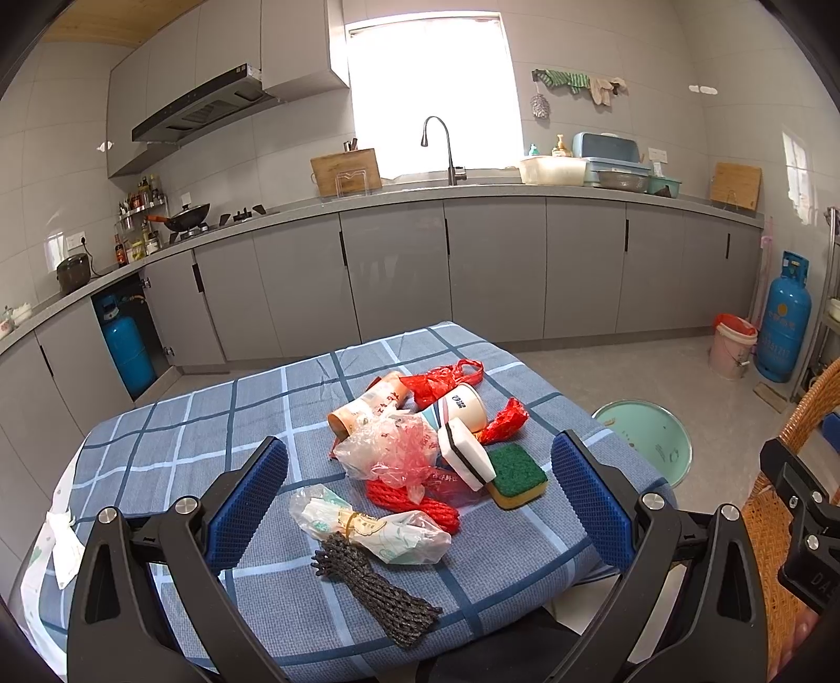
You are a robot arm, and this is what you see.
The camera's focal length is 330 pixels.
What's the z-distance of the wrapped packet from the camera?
23.3 cm

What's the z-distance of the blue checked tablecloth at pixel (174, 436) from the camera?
42.5 cm

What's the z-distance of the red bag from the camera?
47.1 cm

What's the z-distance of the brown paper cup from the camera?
42.6 cm

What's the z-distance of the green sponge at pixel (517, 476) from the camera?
29.8 cm

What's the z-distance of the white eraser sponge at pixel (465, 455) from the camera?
28.1 cm

